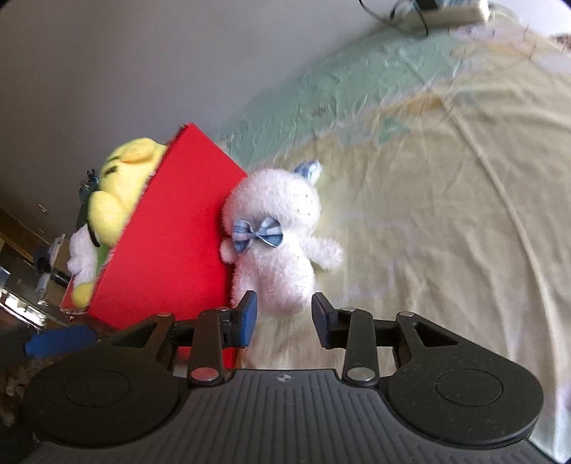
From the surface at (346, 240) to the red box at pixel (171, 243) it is 0.134 m.
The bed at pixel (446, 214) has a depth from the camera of 0.157 m.
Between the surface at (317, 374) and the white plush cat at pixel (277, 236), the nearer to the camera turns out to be the surface at (317, 374).
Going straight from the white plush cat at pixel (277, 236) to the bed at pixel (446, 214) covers 0.121 m.
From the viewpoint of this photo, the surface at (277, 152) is 0.366 m away.
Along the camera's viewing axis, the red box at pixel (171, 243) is 0.189 m out.
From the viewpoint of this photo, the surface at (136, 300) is 0.154 m away.
